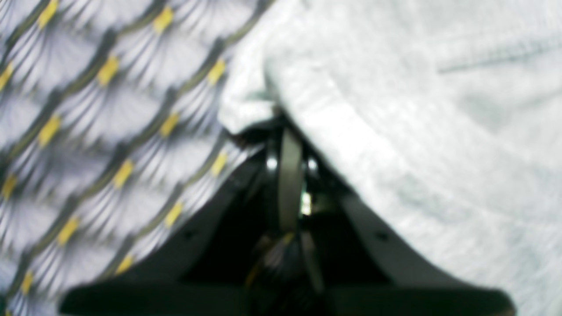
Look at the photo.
Q: Report the depth value at the point at (486, 216). [m] Roughly is fine. Number only.
A: 0.13
Q: Which is at less depth: the point at (542, 137) or the point at (329, 26)?
A: point at (329, 26)
Q: the depth at the point at (402, 48) in m? Roughly is fine. Number only.
A: 0.12
Q: How much distance lies between the point at (470, 123) and the point at (461, 91), point to point in m? Roughly is fine. Number only.
A: 0.02
